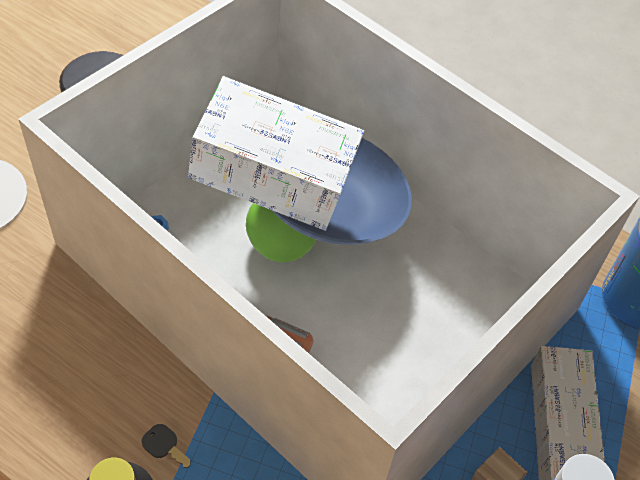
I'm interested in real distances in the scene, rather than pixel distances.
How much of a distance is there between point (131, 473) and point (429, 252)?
0.38 m

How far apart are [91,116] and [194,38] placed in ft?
0.39

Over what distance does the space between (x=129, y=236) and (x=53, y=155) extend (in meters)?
0.09

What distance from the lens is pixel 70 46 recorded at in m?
1.03

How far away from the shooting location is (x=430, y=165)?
2.876 feet

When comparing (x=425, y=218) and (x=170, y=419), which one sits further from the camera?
(x=425, y=218)

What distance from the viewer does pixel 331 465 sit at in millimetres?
690

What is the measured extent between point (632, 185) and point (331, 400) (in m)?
1.56

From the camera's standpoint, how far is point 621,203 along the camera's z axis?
0.72 metres

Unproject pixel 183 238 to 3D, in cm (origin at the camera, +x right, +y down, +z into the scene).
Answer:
(-13.1, -0.1, 88.1)

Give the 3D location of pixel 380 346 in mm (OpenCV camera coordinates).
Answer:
(54, 96, 823)

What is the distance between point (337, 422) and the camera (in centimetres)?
63.1

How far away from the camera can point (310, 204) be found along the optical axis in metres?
0.74

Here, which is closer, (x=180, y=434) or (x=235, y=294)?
(x=235, y=294)

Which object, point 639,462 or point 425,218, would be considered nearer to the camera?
point 639,462

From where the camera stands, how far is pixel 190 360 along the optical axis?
30.95 inches

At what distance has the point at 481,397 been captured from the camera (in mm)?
734
